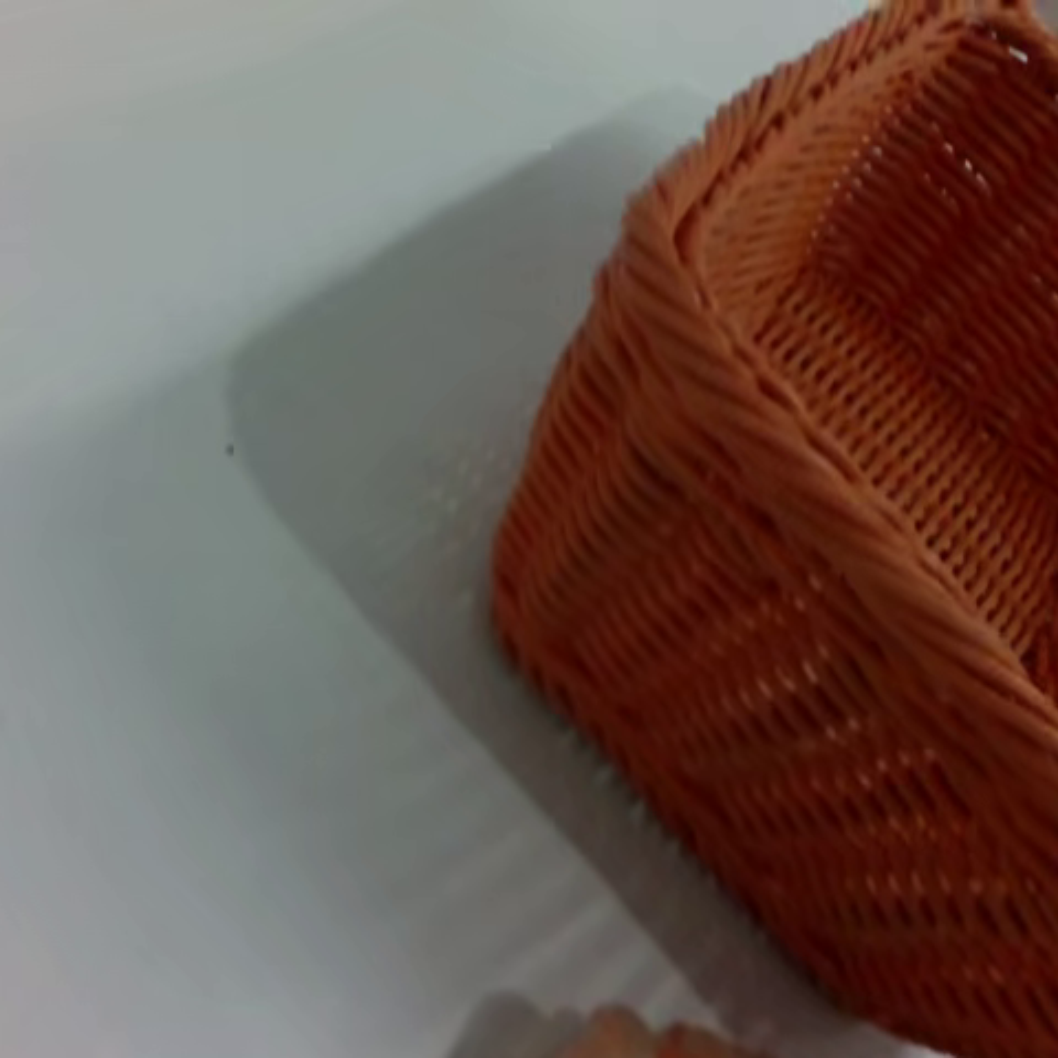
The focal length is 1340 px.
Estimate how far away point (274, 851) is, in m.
0.230
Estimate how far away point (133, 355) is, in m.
0.268
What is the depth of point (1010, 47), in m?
0.388
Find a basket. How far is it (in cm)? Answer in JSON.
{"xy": [803, 556], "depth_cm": 20.6}
